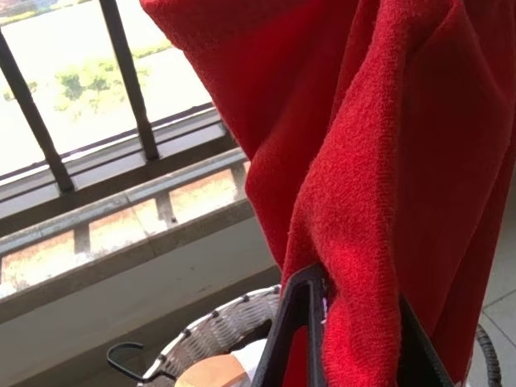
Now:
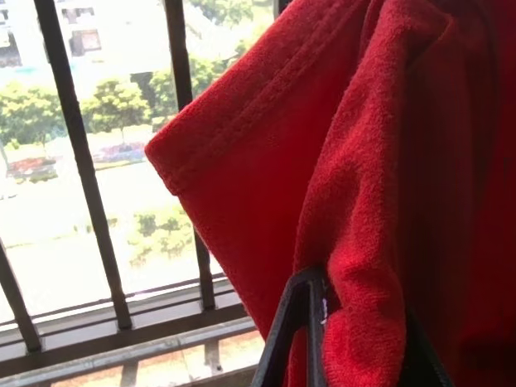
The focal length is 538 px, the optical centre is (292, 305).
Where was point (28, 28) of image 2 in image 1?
out of view
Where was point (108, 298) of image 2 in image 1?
[42, 161]
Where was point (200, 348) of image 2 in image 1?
[151, 202]
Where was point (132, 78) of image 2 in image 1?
out of view
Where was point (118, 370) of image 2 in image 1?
[68, 235]
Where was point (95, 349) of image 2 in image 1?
[39, 216]
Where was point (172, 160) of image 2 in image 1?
moved
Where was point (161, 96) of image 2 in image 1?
out of view
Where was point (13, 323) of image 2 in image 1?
out of view
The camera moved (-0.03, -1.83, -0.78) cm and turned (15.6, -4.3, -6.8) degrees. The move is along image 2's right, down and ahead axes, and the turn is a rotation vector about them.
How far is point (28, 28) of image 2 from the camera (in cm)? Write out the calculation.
In image 1: out of view, so can't triangulate
Estimated depth: about 55.6 cm
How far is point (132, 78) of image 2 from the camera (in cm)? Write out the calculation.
In image 1: out of view, so can't triangulate
Estimated depth: about 62.7 cm
